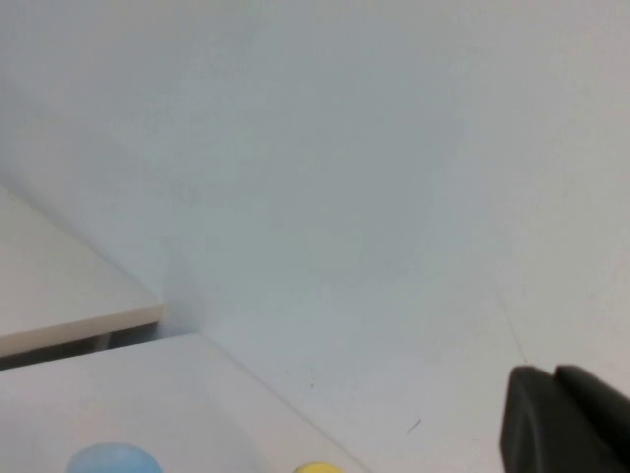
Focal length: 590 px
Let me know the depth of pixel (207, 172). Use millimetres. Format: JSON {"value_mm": 717}
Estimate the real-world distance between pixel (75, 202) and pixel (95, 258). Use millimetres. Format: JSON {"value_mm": 93}
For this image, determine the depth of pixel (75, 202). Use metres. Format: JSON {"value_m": 0.84}
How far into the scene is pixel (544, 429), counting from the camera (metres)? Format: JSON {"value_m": 0.09}
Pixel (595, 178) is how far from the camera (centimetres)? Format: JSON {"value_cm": 48}
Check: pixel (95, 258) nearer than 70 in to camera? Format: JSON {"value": true}
